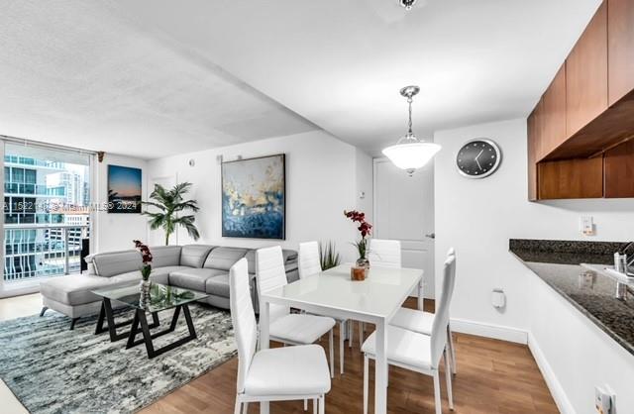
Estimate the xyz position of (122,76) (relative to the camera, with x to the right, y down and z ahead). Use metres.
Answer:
(-1.73, -1.16, 2.52)

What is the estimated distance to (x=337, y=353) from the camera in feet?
8.72

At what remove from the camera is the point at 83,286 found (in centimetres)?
332

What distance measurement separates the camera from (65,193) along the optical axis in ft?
17.1

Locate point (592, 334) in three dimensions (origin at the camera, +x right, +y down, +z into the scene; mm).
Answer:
(1428, 659, 1462)

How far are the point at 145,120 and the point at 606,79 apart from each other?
4.35 meters

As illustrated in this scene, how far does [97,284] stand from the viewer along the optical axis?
11.3ft

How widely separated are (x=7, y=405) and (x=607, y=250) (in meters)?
4.66

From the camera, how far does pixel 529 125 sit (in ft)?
8.82

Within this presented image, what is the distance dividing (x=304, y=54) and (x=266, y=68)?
11.2 inches

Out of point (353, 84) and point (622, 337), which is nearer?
point (622, 337)

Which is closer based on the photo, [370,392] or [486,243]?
[370,392]

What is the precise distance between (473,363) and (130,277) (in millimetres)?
4112

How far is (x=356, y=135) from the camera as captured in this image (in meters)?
3.39

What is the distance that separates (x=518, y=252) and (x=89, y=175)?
6985 millimetres

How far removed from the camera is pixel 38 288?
480cm

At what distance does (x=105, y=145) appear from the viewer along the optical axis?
499 centimetres

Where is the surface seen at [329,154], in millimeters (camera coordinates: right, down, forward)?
(183, -781, 4164)

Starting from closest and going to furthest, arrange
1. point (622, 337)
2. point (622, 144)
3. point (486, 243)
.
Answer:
1. point (622, 337)
2. point (622, 144)
3. point (486, 243)

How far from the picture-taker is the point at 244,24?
1391mm

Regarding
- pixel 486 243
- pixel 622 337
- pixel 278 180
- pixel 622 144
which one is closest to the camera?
pixel 622 337

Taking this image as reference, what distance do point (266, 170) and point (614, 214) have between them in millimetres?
4075

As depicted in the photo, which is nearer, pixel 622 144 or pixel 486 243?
pixel 622 144
